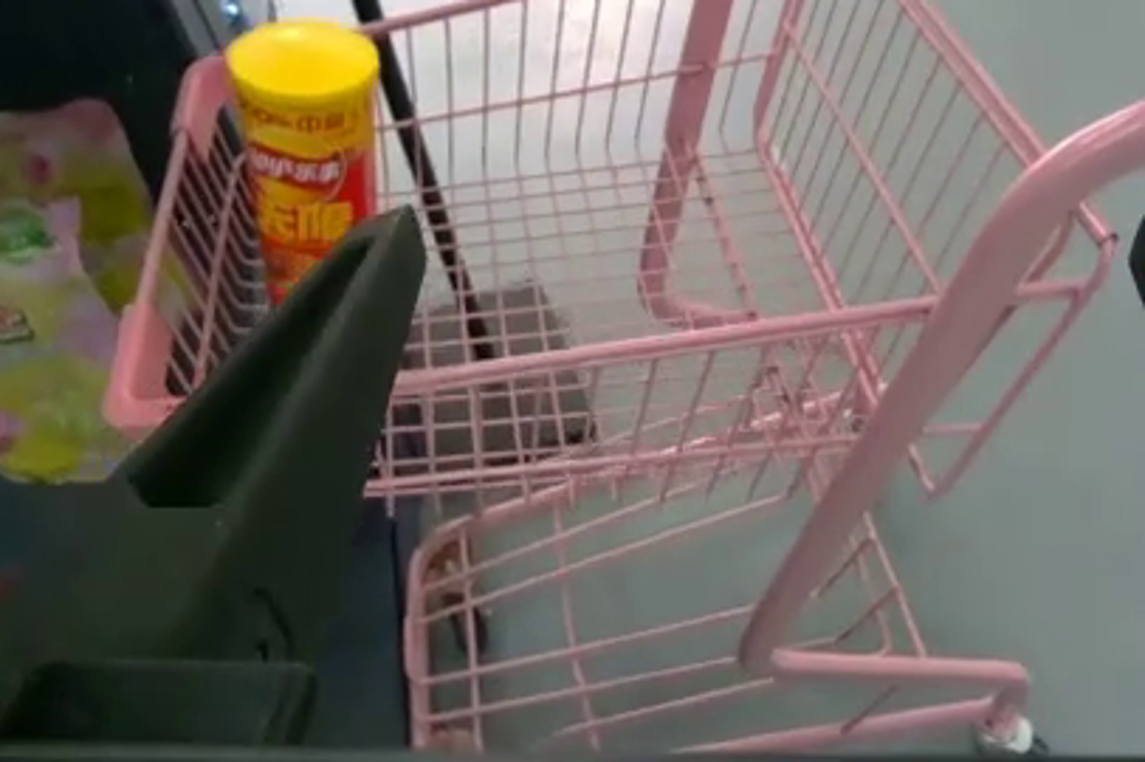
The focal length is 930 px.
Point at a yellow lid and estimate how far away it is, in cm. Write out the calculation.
Pixel: (300, 60)
Edge pixels: (227, 63), (376, 63)
Apparent size = 376 − 227 = 149 px
Real size ≈ 6.8 cm
Distance from the camera = focal length × real size / apparent size = 930 × 6.8 / 149 = 42.4 cm
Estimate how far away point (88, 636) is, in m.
0.06
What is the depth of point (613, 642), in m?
0.99
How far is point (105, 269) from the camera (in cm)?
65.6
